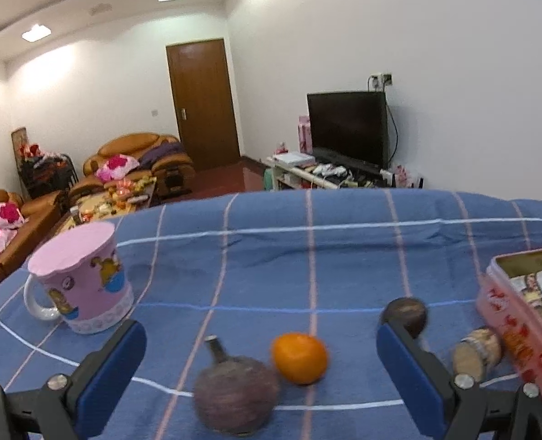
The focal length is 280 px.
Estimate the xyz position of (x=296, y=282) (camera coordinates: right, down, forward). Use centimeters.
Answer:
(2.5, 5.8, 25.7)

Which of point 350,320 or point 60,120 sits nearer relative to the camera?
point 350,320

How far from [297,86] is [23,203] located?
11.537 feet

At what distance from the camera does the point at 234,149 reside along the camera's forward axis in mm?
4400

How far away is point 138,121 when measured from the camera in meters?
3.603

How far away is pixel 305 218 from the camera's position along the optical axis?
0.289 metres

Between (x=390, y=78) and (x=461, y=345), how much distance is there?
1.631 metres

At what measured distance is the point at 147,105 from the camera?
3585 millimetres

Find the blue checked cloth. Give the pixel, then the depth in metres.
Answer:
(314, 260), 0.269 metres

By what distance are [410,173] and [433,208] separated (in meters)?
1.314

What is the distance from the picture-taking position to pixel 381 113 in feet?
4.418

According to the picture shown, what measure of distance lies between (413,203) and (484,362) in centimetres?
18.9

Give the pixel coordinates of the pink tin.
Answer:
(528,342)

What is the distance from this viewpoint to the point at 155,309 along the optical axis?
0.246 meters

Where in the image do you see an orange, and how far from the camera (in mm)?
[299, 358], 156 mm

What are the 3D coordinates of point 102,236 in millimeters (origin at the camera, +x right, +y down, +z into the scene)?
(-158, 12, 228)

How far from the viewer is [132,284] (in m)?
0.287

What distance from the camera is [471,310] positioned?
19.6 centimetres

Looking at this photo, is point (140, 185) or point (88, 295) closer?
point (88, 295)

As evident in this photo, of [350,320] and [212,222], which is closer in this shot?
[350,320]
